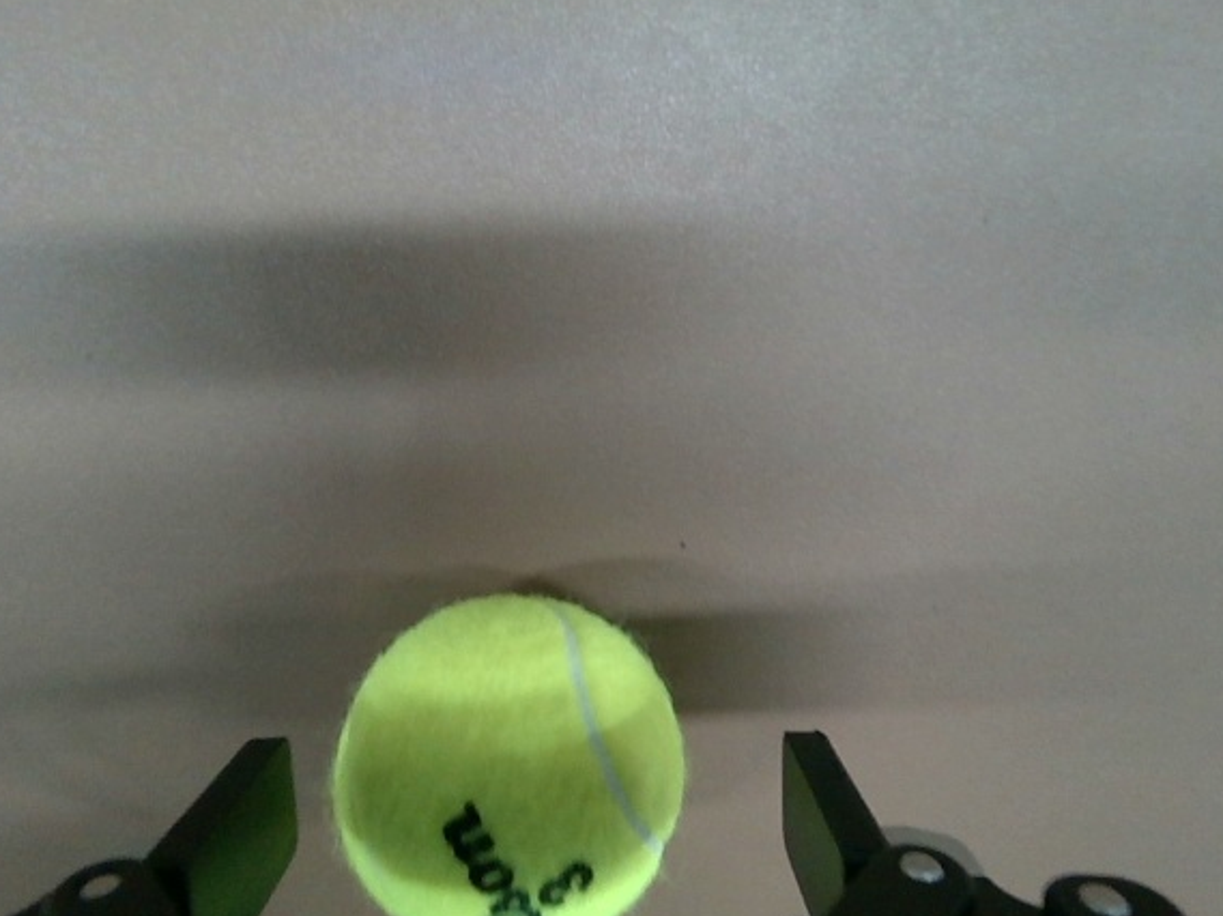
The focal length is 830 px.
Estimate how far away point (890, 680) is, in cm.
19.4
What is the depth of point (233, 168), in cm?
15.9
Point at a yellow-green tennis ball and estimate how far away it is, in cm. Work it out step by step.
Pixel: (510, 770)
Opposite edges: (348, 717), (670, 837)
Size in pixels = √((670 - 348)² + (837 - 717)²) = 344 px
True size ≈ 6.3 cm
Distance = focal length · true size / size in pixels = 830 · 6.3 / 344 = 15.2 cm
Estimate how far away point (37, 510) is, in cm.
17.9
